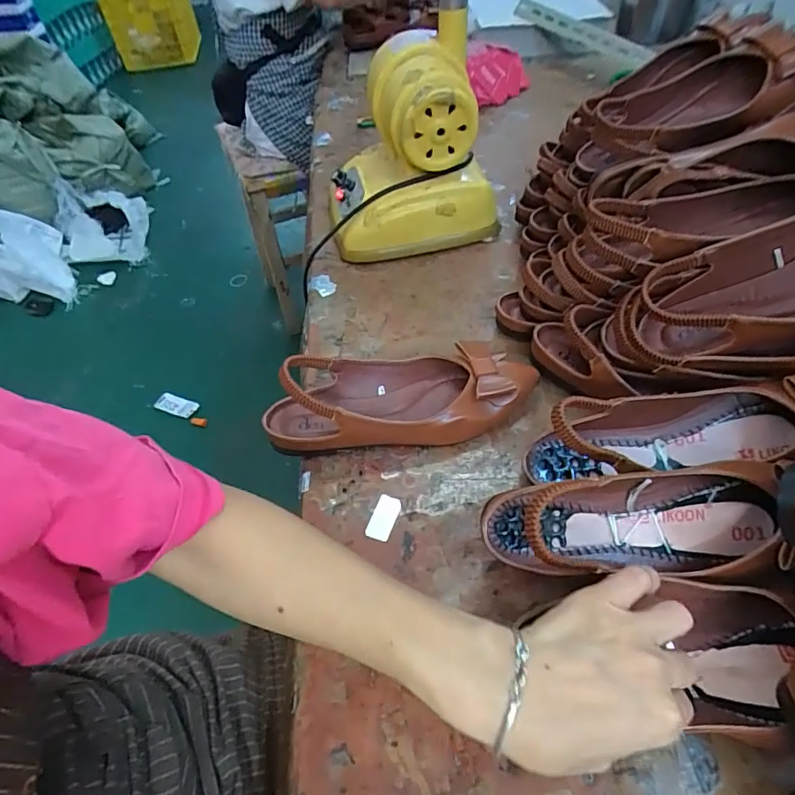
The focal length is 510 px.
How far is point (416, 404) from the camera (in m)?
0.443
